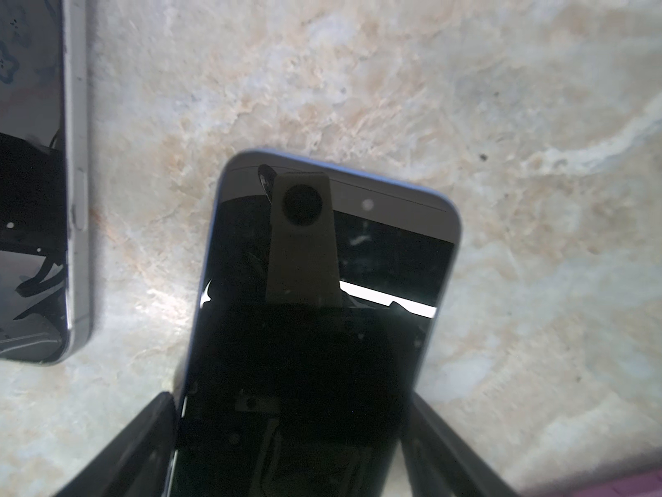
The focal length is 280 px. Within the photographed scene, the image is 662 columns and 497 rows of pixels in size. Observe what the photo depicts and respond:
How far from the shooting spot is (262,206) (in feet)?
0.254

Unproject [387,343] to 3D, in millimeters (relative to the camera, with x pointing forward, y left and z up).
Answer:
(88, -16, -27)

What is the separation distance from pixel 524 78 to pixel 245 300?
103 mm

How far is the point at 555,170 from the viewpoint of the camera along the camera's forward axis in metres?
0.098

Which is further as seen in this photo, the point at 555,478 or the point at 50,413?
the point at 555,478

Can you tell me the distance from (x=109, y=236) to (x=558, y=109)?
145mm

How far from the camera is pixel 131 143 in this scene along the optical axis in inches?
3.10

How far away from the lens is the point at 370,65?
86 millimetres

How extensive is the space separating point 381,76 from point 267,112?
36mm

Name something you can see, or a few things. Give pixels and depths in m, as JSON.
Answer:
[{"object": "blue phone", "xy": [323, 266], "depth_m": 0.082}]

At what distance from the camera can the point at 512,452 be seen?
0.109 m

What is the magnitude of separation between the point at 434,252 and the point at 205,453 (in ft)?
0.304

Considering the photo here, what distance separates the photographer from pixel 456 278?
0.098m

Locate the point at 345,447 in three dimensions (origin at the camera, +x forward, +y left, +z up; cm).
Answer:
(9.1, -0.4, -6.0)

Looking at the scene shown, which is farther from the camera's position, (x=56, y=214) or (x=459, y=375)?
(x=459, y=375)

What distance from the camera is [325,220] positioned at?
0.080 meters

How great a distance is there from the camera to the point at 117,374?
0.087 meters

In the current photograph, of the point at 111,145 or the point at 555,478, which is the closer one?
the point at 111,145
